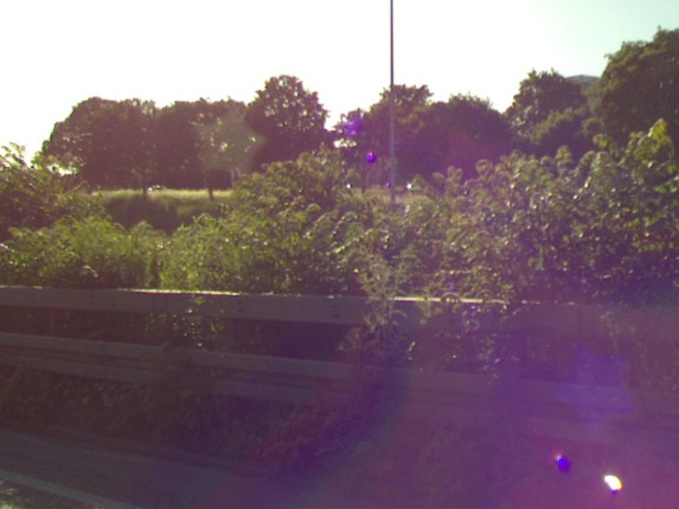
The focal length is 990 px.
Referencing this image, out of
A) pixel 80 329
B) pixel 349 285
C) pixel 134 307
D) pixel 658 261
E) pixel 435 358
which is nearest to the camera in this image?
pixel 658 261

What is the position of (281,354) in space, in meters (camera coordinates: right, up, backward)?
(-0.39, -0.68, -7.06)

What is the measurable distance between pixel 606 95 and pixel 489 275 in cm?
7256

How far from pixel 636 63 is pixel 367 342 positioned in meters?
72.4

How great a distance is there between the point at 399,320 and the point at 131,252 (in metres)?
4.49

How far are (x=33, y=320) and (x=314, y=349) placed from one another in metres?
3.61

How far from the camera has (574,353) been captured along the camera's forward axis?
6044 mm

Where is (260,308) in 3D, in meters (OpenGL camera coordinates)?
(-0.55, -0.38, -7.29)

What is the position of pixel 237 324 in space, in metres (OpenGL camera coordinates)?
(-0.82, -0.55, -8.16)

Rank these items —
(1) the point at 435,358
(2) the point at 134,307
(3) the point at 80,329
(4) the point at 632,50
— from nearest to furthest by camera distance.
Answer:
(1) the point at 435,358, (2) the point at 134,307, (3) the point at 80,329, (4) the point at 632,50

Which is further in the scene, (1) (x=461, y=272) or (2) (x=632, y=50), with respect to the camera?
(2) (x=632, y=50)

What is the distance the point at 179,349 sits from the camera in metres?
7.46

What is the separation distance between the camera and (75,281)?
8936mm

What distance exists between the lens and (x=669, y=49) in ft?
244

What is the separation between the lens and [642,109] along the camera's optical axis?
72.6 m

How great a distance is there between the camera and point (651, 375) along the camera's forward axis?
18.2ft

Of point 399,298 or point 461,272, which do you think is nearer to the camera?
point 399,298

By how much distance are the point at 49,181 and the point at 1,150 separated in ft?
3.18

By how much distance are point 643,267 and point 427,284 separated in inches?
83.1

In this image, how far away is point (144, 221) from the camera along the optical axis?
33.2 ft

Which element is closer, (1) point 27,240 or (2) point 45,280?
(2) point 45,280

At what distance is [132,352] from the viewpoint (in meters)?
8.00

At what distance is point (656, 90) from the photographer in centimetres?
7245
